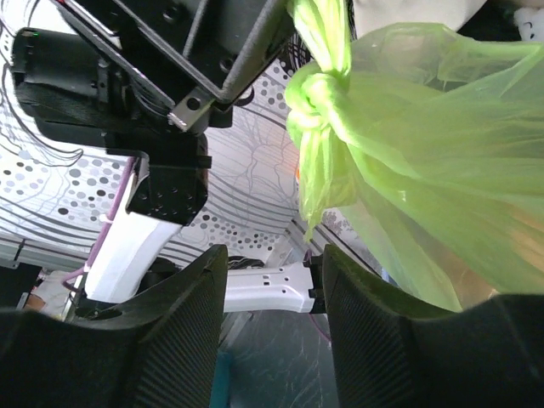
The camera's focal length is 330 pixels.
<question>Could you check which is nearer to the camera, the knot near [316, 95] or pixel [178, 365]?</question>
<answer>pixel [178, 365]</answer>
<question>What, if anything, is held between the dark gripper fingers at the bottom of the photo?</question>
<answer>Nothing</answer>
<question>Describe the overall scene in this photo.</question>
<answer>Black and white robotic parts with cables stand out against a pale surface decorated with grey dots and curved lines. A translucent yellow-green plastic bag, tied at the neck, fills much of the right side. Two dark ridged gripper fingers reach in from the bottom edge.</answer>
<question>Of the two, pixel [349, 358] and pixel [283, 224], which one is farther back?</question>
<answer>pixel [283, 224]</answer>
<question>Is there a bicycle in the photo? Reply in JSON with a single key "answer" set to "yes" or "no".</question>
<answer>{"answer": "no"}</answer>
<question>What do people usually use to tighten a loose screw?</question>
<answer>A screwdriver</answer>
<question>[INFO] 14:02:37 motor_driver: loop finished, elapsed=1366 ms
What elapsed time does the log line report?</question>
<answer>The log line reports an elapsed time of 1366 ms.</answer>
